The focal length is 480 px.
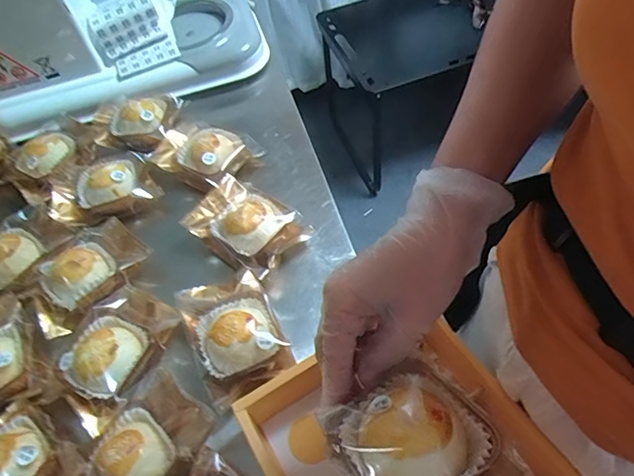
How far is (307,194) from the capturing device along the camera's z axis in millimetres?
550

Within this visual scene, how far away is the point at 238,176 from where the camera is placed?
579 millimetres

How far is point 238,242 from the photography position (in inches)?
18.72

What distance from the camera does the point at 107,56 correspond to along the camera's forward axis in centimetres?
68.0

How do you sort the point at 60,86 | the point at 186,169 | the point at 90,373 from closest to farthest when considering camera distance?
the point at 90,373
the point at 186,169
the point at 60,86

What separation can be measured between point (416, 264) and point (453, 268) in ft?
0.067

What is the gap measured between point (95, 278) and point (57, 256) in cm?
5.4

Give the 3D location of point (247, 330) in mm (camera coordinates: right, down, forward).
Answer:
(-60, 79, 409)

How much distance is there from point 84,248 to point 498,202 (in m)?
0.414

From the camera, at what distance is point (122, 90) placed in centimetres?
67.2

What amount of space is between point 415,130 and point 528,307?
1.399 metres

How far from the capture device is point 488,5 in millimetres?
1457

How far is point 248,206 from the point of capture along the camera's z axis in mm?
482

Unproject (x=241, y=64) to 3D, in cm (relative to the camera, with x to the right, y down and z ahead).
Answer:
(-10.8, -24.9, 68.7)

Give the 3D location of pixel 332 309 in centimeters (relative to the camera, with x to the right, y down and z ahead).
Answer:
(0.9, 4.0, 26.6)

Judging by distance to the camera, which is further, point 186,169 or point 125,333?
point 186,169

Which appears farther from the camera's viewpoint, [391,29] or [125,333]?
[391,29]

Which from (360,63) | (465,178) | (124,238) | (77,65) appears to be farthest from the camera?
(360,63)

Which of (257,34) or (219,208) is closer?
(219,208)

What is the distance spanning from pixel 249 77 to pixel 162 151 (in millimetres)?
187

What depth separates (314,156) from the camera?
1.936ft

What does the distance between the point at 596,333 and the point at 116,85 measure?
2.173ft

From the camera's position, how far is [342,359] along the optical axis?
26.7cm
